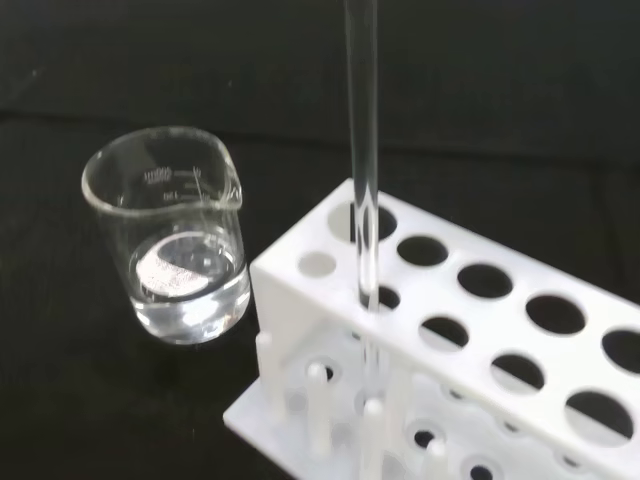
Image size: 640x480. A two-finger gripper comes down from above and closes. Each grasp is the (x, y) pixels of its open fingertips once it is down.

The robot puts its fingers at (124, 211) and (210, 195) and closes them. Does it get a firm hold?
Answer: No

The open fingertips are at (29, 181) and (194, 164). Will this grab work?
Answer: No

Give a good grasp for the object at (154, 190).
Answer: [[75, 238], [258, 193]]

